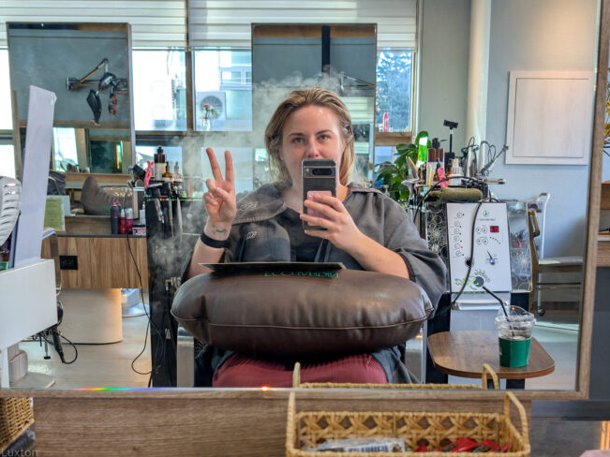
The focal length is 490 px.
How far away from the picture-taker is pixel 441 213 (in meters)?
0.91

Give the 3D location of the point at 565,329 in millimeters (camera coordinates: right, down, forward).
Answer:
(483, 186, 904)

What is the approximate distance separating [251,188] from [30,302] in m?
0.47

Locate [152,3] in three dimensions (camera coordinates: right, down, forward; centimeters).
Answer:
(-27, -40, 88)

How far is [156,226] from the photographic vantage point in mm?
905

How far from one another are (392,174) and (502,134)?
0.21m

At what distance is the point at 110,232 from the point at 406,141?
1.87 feet

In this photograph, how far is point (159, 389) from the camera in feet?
2.89

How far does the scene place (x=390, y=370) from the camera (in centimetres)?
90

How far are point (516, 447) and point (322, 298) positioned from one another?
37 cm

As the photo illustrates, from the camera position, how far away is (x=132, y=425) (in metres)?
0.88

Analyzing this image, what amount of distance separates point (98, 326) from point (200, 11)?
1.99 ft

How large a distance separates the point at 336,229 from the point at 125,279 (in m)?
0.41

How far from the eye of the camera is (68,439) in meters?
0.88

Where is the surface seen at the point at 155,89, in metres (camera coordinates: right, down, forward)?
(-0.27, -0.25, 0.89)

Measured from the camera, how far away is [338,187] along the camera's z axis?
2.87 ft

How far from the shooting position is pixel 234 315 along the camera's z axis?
844mm

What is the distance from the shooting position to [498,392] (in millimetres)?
851
